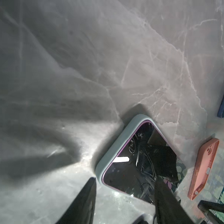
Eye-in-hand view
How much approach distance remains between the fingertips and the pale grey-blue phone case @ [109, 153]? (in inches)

Around 1.0 inches to go.

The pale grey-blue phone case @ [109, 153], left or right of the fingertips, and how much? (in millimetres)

I'd say 15 millimetres to the left.

